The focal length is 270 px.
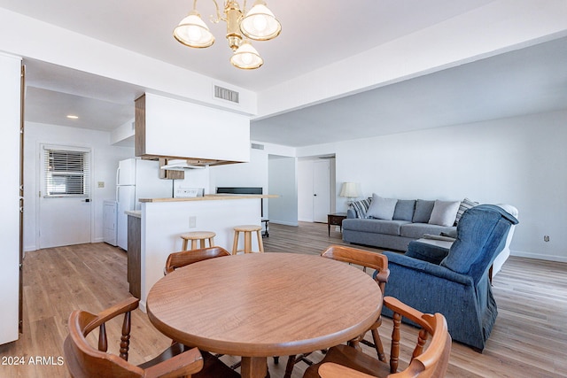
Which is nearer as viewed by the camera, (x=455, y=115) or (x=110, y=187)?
(x=455, y=115)

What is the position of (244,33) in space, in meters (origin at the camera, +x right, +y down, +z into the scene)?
(-0.20, -0.80, 1.38)

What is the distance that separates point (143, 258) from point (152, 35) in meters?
1.98

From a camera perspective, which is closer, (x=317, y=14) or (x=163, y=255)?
(x=317, y=14)

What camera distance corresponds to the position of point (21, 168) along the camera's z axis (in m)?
2.00

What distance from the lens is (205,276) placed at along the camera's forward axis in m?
1.31

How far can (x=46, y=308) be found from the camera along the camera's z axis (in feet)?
8.36

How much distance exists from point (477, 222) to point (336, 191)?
17.7ft

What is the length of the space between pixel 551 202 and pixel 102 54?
6319 millimetres

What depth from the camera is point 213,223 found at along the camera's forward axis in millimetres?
3164

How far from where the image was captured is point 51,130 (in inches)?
202

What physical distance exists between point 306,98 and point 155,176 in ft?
11.5

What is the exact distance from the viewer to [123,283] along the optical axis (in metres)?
3.19

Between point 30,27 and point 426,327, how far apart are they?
3.04 meters

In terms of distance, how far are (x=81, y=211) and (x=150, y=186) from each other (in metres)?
1.84

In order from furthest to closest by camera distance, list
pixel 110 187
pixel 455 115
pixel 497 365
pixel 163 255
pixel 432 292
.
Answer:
pixel 110 187 > pixel 455 115 > pixel 163 255 > pixel 432 292 > pixel 497 365

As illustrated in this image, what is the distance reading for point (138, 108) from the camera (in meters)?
2.74

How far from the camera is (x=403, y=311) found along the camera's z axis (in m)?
1.08

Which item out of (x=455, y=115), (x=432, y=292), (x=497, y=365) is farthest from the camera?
(x=455, y=115)

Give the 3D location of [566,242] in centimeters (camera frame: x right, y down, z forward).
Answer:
(443, 83, 418)

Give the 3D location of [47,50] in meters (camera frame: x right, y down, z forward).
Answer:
(-1.77, -1.04, 2.00)

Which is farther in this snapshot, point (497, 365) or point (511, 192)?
point (511, 192)

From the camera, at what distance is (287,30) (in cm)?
206
